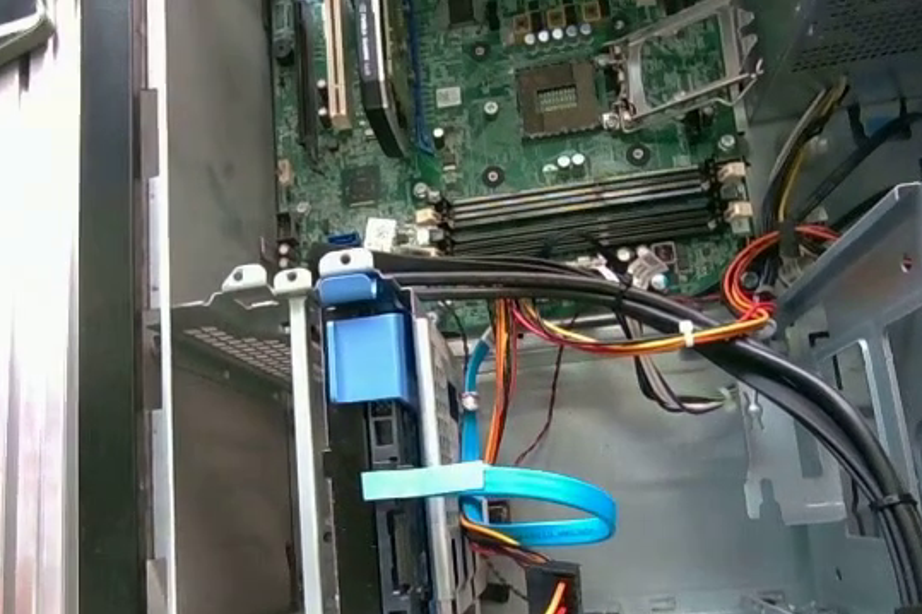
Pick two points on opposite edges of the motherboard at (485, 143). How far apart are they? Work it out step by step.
Physical size ≈ 24.8 cm
Endpoints: (277, 143), (741, 143)
Size in pixels = 741 − 277 = 464 px
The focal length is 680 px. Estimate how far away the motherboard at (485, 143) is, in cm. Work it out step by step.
Depth = focal length × physical size / size in pixels = 680 × 24.8 / 464 = 36.3 cm
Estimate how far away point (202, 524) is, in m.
0.261
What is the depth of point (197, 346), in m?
0.266
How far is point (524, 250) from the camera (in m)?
0.343
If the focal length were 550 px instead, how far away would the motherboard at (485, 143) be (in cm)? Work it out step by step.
Depth = focal length × physical size / size in pixels = 550 × 24.8 / 464 = 29.4 cm
